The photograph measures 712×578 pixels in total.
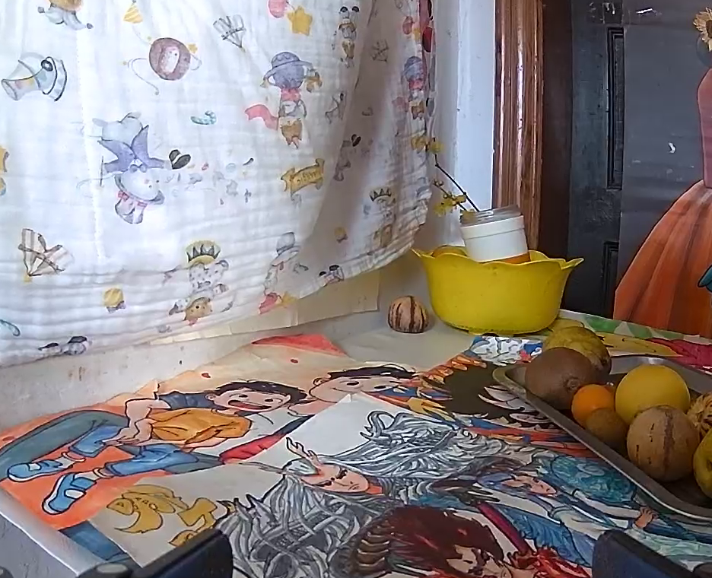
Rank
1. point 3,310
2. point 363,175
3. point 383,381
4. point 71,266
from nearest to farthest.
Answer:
point 3,310 < point 71,266 < point 383,381 < point 363,175

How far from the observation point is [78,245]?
0.33 metres

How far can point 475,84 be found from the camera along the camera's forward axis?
85.7 centimetres

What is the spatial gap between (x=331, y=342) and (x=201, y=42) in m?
0.37

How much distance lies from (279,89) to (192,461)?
12.19 inches

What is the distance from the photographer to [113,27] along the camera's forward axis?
1.092 ft

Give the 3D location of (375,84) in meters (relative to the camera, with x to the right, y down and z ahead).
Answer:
(0.019, -0.250, 0.651)

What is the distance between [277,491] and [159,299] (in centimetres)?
18.1

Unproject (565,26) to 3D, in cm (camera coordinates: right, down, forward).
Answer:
(37.8, -52.2, 94.6)

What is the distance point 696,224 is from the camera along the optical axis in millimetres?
883

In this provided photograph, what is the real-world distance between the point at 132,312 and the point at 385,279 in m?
0.41

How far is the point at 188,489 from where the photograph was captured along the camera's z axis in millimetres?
256

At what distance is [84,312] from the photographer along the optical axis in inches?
13.40

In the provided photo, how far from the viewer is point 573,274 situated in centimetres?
101.7

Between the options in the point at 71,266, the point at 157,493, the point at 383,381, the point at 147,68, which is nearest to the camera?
the point at 157,493

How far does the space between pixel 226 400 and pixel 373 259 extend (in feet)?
0.94

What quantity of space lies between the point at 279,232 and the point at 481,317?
11.87 inches

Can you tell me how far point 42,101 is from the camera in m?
0.30

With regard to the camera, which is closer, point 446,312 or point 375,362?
point 375,362

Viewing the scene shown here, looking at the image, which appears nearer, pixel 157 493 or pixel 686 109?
pixel 157 493

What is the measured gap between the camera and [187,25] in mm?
377

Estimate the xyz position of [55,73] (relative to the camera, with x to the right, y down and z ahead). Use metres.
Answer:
(-0.191, -0.145, 0.305)

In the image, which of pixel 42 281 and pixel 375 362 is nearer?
pixel 42 281
